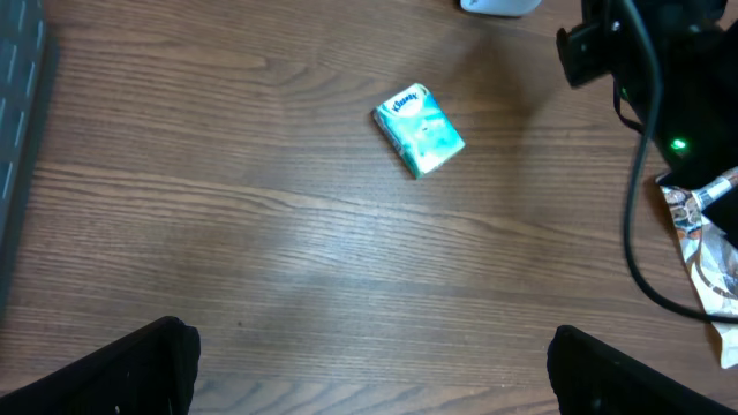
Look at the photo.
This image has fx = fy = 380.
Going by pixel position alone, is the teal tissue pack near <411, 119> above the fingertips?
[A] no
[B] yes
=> B
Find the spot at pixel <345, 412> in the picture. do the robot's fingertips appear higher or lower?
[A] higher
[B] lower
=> A
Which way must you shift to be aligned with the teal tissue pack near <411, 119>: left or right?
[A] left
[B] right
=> B
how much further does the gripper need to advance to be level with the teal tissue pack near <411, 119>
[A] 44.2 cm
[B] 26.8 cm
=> B
